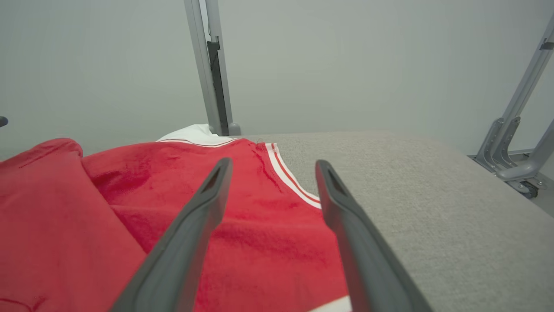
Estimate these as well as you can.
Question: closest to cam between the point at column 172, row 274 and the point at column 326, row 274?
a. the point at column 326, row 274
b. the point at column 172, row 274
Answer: b.

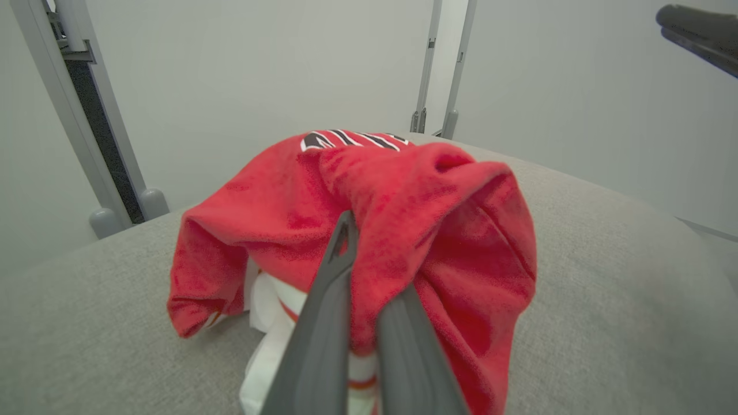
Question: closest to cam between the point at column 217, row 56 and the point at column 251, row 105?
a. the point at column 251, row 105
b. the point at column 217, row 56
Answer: b.

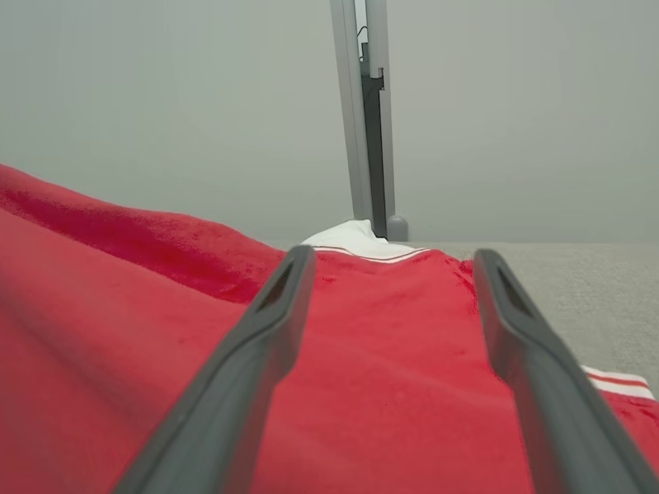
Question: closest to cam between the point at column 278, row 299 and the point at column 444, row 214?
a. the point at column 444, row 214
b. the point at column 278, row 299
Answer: b.

